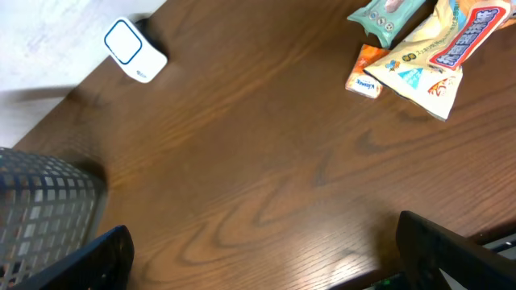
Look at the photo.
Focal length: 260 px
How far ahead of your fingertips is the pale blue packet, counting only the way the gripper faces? 381 millimeters along the approach axis.
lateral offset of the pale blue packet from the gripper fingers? 196 millimeters right.
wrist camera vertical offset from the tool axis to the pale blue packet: It's 83 millimeters up.
